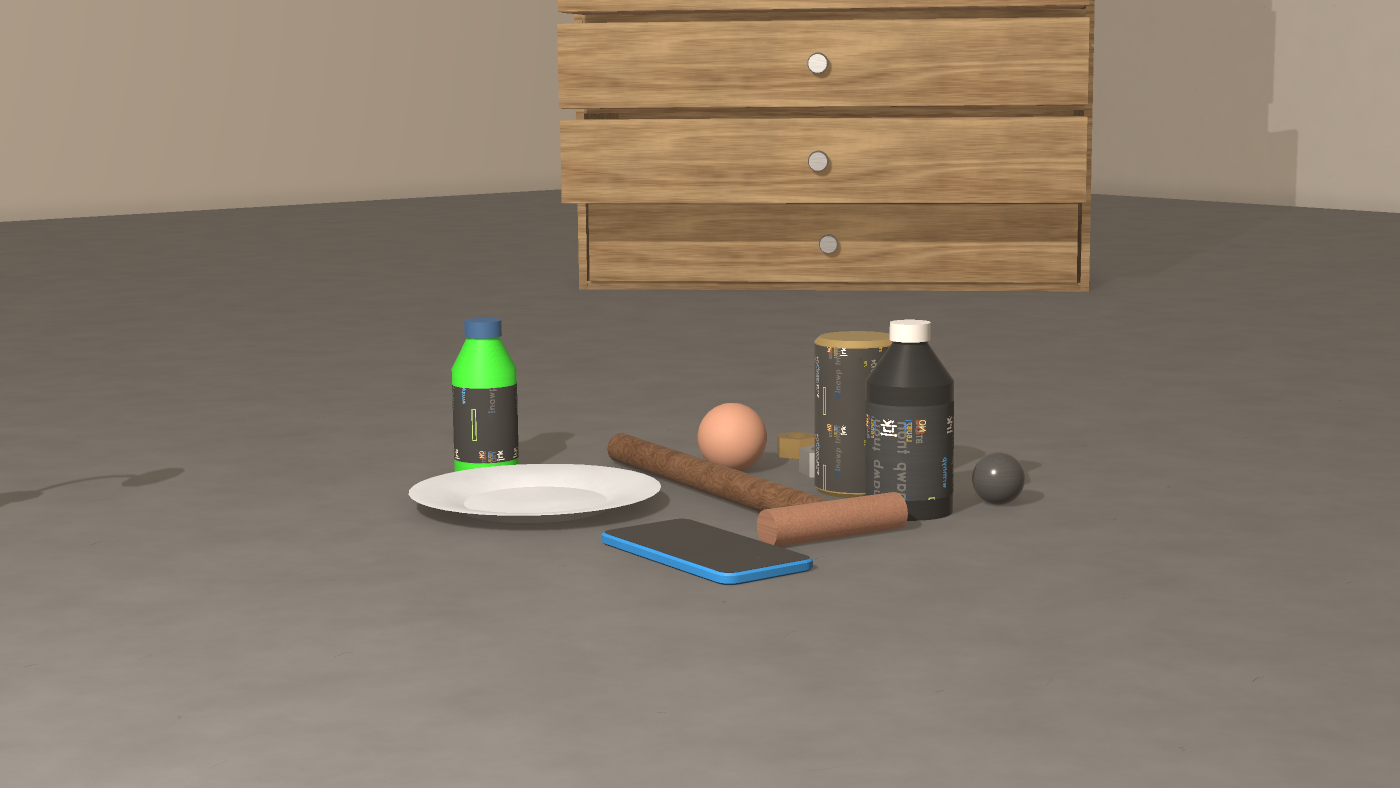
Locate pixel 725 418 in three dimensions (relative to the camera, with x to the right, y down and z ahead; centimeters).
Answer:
(2.1, 2.0, 169.9)

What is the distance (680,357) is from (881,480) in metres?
0.846

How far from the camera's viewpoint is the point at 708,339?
2514 mm

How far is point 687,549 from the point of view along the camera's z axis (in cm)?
142.4

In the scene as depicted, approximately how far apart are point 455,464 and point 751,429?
24.2 cm

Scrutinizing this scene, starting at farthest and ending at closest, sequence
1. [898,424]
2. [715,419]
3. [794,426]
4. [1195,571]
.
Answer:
[794,426]
[715,419]
[898,424]
[1195,571]

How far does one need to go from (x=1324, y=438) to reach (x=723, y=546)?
676 mm

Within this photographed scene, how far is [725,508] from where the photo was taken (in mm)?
1588

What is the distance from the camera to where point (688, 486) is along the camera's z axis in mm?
1651

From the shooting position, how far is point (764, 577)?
4.501 feet

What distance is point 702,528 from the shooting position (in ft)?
4.875

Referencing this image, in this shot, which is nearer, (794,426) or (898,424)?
(898,424)

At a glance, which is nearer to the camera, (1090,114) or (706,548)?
(706,548)

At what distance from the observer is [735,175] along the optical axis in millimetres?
2793

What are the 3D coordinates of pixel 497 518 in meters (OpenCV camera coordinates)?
(-0.149, 0.091, 1.544)

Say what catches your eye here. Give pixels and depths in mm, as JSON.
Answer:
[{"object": "phone", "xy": [707, 551], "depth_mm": 1418}]

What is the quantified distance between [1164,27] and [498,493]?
3.407m

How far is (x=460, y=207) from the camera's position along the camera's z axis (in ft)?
15.386
